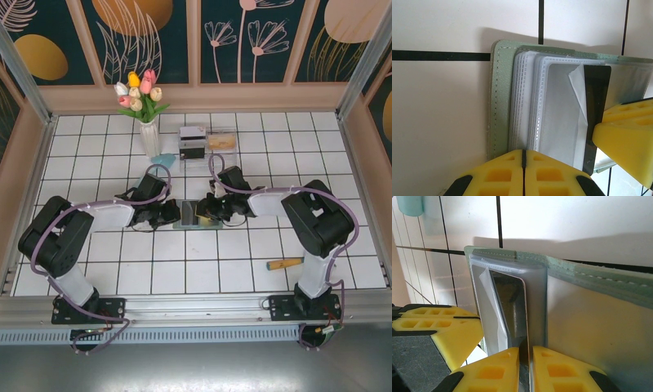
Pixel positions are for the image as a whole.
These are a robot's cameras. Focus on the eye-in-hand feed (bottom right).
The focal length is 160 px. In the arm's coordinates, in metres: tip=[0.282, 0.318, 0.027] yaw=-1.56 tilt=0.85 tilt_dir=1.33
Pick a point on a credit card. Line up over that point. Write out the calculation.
Credit card: pixel (510, 306)
Going straight down, the gripper lands at: (526, 355)
Error right in the picture: about -0.007 m
Error up in the picture: about 0.029 m
Picture right, in the arm's axes = (cos(yaw), sin(yaw)) = (cos(-1.56), sin(-1.56)) = (0.011, -1.000)
Picture up, in the arm's axes = (-sin(yaw), cos(yaw)) = (1.000, 0.011)
Move = error right * picture right + error up * picture up = -0.007 * (0.011, -1.000) + 0.029 * (1.000, 0.011) = (0.029, 0.007) m
New position = tip + move = (0.282, 0.318) + (0.029, 0.007) = (0.311, 0.325) m
Distance to move = sqrt(0.029^2 + 0.007^2) = 0.030 m
Lined up before the move (within 0.02 m)? 0.030 >= 0.02, so no
